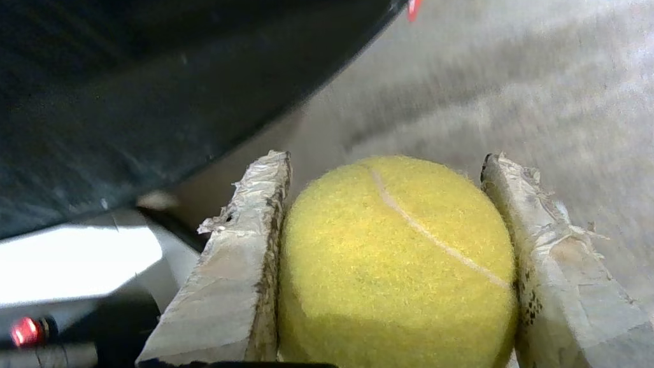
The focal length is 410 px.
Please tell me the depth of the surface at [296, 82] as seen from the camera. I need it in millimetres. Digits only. 259
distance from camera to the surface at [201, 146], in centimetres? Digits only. 25.9
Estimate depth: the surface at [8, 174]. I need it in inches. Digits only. 10.4
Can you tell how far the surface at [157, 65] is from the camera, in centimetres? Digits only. 26.6
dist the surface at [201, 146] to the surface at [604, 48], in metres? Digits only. 0.731
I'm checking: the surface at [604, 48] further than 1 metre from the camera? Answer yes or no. No
